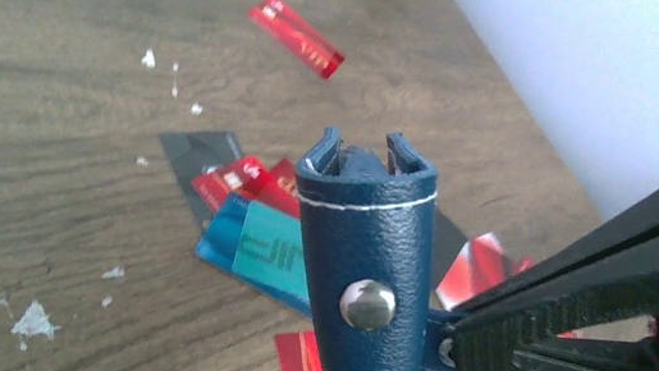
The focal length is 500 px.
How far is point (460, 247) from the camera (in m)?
0.428
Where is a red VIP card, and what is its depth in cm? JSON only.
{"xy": [270, 14], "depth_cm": 43.5}
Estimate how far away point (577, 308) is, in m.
0.113
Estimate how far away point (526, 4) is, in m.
0.697
